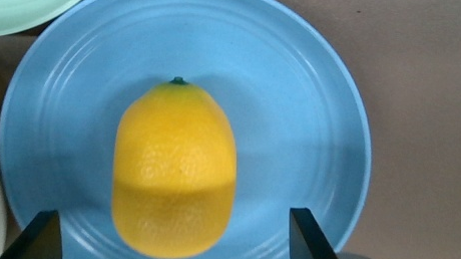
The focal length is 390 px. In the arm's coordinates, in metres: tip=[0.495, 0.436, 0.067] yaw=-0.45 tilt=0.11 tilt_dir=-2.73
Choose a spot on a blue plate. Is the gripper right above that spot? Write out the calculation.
Blue plate: pixel (216, 33)
Spot straight below the gripper: (177, 208)
Error right in the image ≈ 0.018 m
Error up in the image ≈ 0.072 m
Image right, in the arm's axes = (cos(yaw), sin(yaw)) = (cos(-0.45), sin(-0.45)) = (0.900, -0.435)
Image up, in the arm's axes = (-sin(yaw), cos(yaw)) = (0.435, 0.900)
Move = error right × image right + error up × image up = 0.018 × (0.900, -0.435) + 0.072 × (0.435, 0.900) = (0.048, 0.057) m
Target = tip + move = (0.495, 0.436) + (0.048, 0.057) = (0.543, 0.493) m
Distance to move = √(0.048² + 0.057²) = 0.075 m
Lined up (within 0.02 m)? 0.075 ≥ 0.02, so no
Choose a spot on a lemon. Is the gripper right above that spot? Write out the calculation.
Lemon: pixel (174, 156)
Spot straight below the gripper: (177, 208)
Error right in the image ≈ -0.001 m
Error up in the image ≈ 0.023 m
Image right, in the arm's axes = (cos(yaw), sin(yaw)) = (cos(-0.45), sin(-0.45)) = (0.900, -0.435)
Image up, in the arm's axes = (-sin(yaw), cos(yaw)) = (0.435, 0.900)
Move = error right × image right + error up × image up = -0.001 × (0.900, -0.435) + 0.023 × (0.435, 0.900) = (0.009, 0.021) m
Target = tip + move = (0.495, 0.436) + (0.009, 0.021) = (0.504, 0.457) m
Distance to move = √(0.009² + 0.021²) = 0.023 m
Lined up (within 0.02 m)? 0.023 ≥ 0.02, so no
